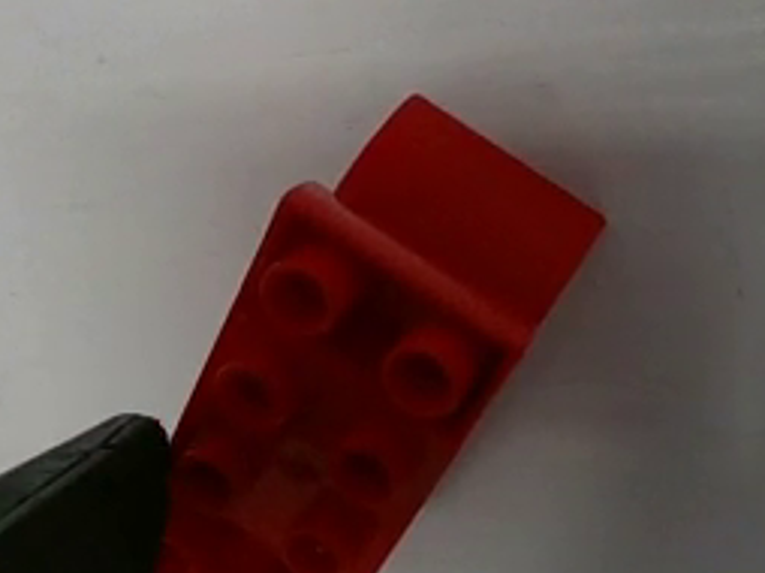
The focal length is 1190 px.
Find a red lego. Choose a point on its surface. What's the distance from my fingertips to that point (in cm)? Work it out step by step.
Where the fingertips would meet: pixel (479, 449), depth ≈ 14.9 cm
Red lego: pixel (396, 297), depth ≈ 13.1 cm
Ahead = object depth - fingertip depth = 13.1 - 14.9 = -1.8 cm
Right of the fingertips ≈ -0.9 cm
Down from the fingertips ≈ -1.9 cm
Distance = √(ahead² + right² + down²) = √((-1.8)² + (-0.9)² + (-1.9)²) = 2.8 cm
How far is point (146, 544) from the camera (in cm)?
14.6
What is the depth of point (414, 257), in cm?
13.2
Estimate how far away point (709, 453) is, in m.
0.17
